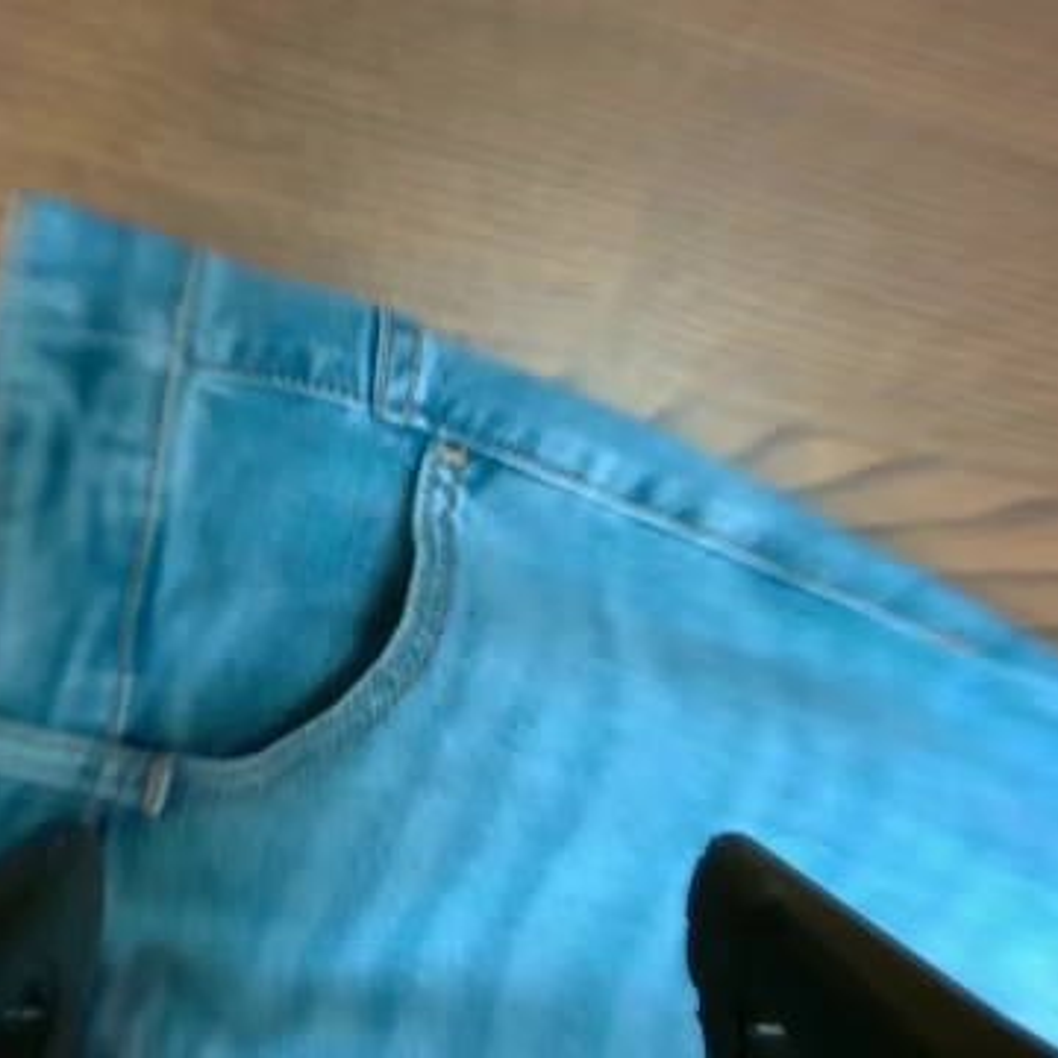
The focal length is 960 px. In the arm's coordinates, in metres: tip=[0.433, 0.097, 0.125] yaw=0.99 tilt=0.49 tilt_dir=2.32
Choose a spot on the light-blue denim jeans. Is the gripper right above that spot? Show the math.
Light-blue denim jeans: at (318, 612)
Spot straight below the gripper: (326, 686)
Offset right in the image ≈ -0.002 m
Offset up in the image ≈ 0.018 m
Image right, in the arm's axes = (cos(yaw), sin(yaw)) = (cos(0.99), sin(0.99)) = (0.549, 0.836)
Image up, in the arm's axes = (-sin(yaw), cos(yaw)) = (-0.836, 0.549)
Move = offset right × image right + offset up × image up = -0.002 × (0.549, 0.836) + 0.018 × (-0.836, 0.549) = (-0.016, 0.008) m
Target = tip + move = (0.433, 0.097) + (-0.016, 0.008) = (0.417, 0.105) m
Length of the move = √((-0.016)² + 0.008²) = 0.018 m
Lined up (within 0.02 m)? 0.018 < 0.02, so yes
